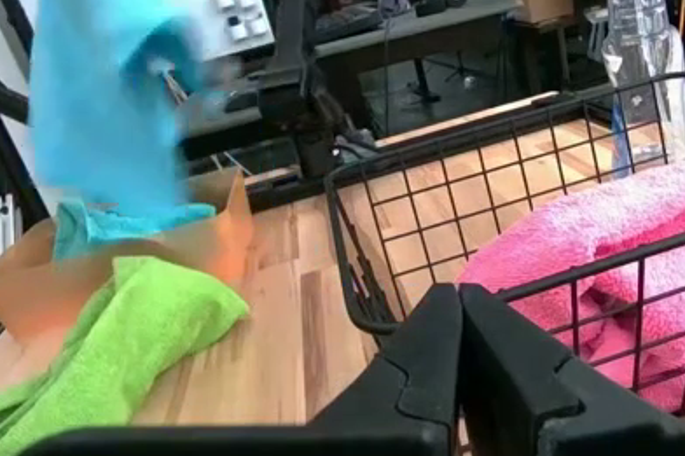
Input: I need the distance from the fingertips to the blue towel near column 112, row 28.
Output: about 40.4 centimeters
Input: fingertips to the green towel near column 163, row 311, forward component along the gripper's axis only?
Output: about 27.1 centimeters
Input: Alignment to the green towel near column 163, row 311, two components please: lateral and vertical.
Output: left: 19.3 centimeters, then down: 16.2 centimeters
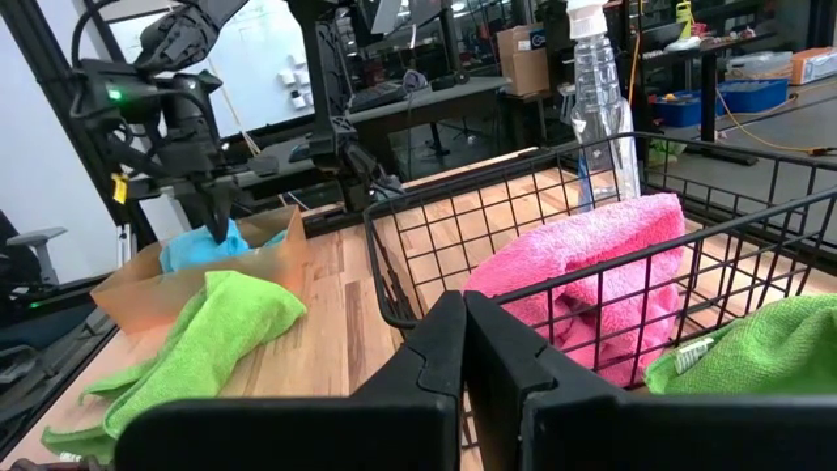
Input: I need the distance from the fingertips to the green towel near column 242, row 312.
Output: about 37.0 centimeters
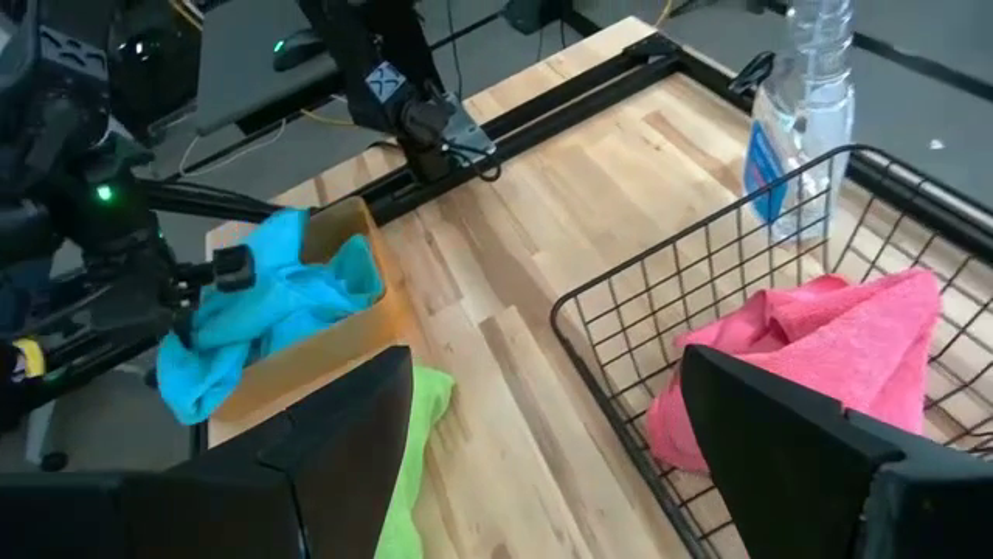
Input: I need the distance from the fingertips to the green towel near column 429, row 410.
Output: about 36.7 centimeters
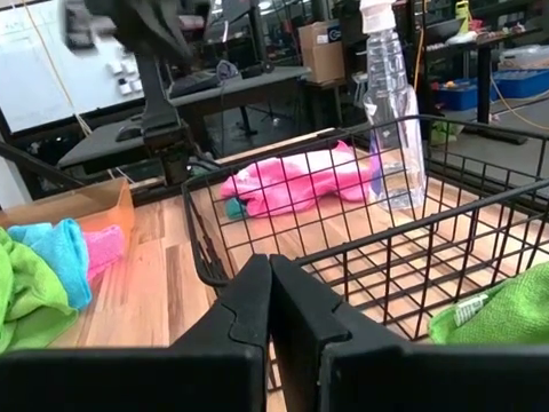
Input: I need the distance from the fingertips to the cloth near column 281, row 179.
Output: about 44.5 centimeters
